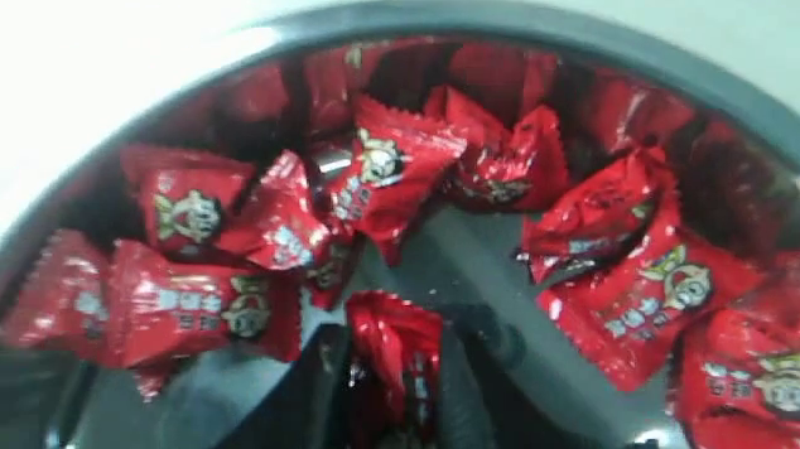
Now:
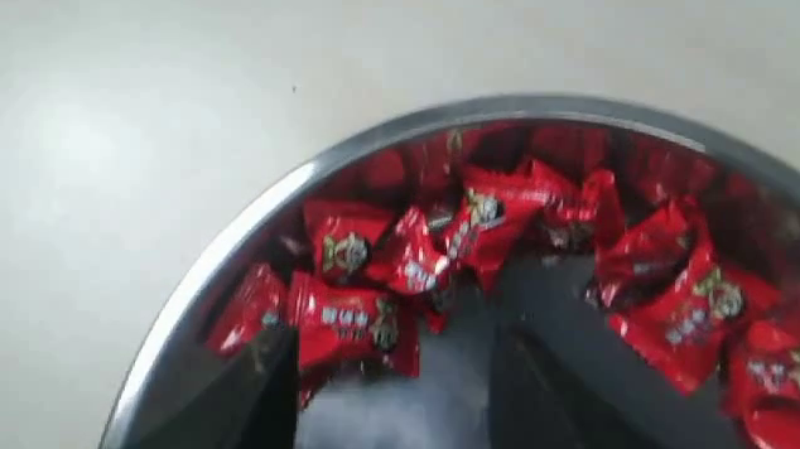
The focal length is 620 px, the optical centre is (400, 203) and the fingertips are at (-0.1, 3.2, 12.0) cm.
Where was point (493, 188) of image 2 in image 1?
[393, 131]
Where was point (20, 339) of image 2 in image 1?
out of view
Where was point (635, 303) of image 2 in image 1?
[572, 283]
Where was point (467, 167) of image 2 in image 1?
[362, 98]
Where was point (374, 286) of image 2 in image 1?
[230, 259]
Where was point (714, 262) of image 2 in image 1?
[678, 239]
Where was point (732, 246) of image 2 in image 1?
[704, 210]
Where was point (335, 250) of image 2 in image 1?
[172, 213]
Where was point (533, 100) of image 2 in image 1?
[459, 6]
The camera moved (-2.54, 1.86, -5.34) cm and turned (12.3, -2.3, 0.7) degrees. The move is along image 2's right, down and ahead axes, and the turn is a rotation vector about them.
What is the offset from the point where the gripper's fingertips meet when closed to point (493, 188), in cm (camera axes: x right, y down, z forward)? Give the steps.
Same point in image 1: (393, 131)
Lens distortion: small
With the camera's turn undone = (393, 131) rotated by (-12.3, 2.3, -0.7) degrees = (418, 265)
Shift in y = 265 − 188 = 77 px
Pixels from centre = 265 − 203 = 62 px
Depth = (focal length × move down − pixels from centre × move ahead) ÷ shift = (620 × 1.86 − 62 × (-5.34)) ÷ 77 = (1153.2 − (-331.08)) ÷ 77 = 1484.28 ÷ 77 = 19.3 cm
Right of the camera = (x − centre x) × depth ÷ focal length = (493 − 400) × 19.3 ÷ 620 = 2.9 cm
Down from the camera = (y − centre y) × depth ÷ focal length = (188 − 203) × 19.3 ÷ 620 = -0.5 cm
From the fingertips = (right, down, depth) − fingertips = (2.9, -0.5, 19.3) − (-0.1, 3.2, 12.0) = (3.0, -3.7, 7.3) cm
Is that point where the fingertips would close? no
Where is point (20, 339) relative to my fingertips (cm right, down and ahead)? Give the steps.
Same point in image 1: out of view, so can't triangulate
Depth by eye ≈ 22.4 cm
Right of the camera ≈ -13.5 cm
Down from the camera ≈ 4.9 cm
From the fingertips = (right, down, depth) − fingertips = (-13.5, 4.9, 22.4) − (-0.1, 3.2, 12.0) = (-13.4, 1.7, 10.4) cm
Is that point where the fingertips would close? no
